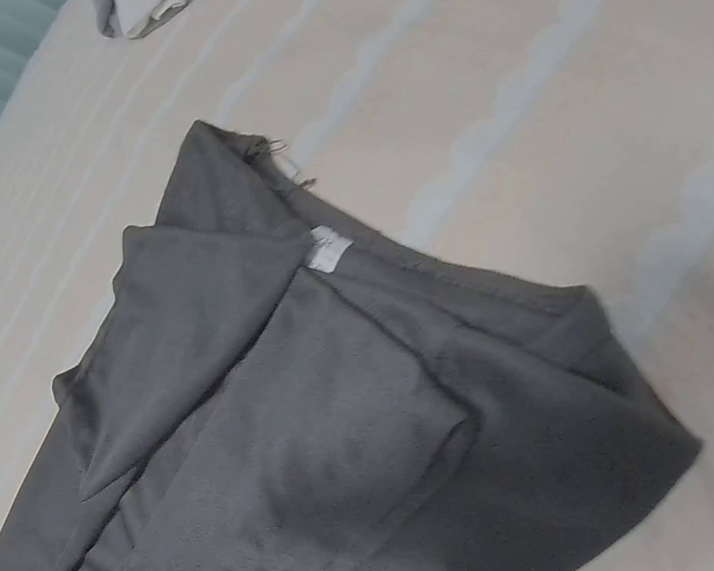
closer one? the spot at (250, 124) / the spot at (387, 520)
the spot at (387, 520)
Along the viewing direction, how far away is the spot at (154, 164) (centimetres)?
around 26.4 centimeters
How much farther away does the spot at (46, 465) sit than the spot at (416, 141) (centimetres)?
around 2.6 centimeters
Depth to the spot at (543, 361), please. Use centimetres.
around 11.4 centimeters
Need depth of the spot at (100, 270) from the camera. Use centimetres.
around 25.7 centimeters
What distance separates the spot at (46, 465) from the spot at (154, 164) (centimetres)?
around 23.0 centimeters
